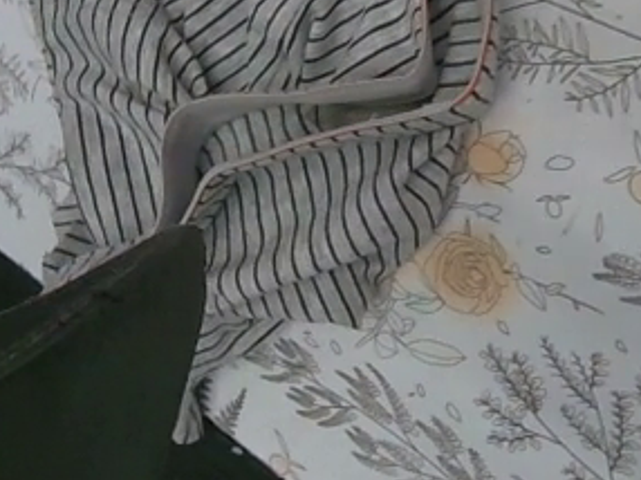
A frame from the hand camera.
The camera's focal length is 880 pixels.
- What distance separates the point at (595, 337) from the point at (552, 144)? Report lengths in centimetres. A rough figure will do.
- As the crow flies, the point at (595, 337) to the point at (552, 144) is 6 cm.
- From the camera's viewpoint, is the point at (595, 337) closer in than the point at (375, 398)?
- yes
- How far off is the point at (193, 158) from whoever took this picture? Report lengths in centimetres. A rough figure will do.
- From the look of it, the point at (193, 158) is 28 cm from the camera.
- Depth estimate for the point at (552, 144), please. Report lengths in centimetres. A rough figure will do.
- The depth of the point at (552, 144) is 25 cm.
- How far from the camera would you say the point at (489, 178) is? Report lengths in centimetres. A rough figure will do.
- In this image, the depth of the point at (489, 178) is roughly 27 cm.
- Are the camera and the point at (402, 312) separated by more than 60 cm?
- no
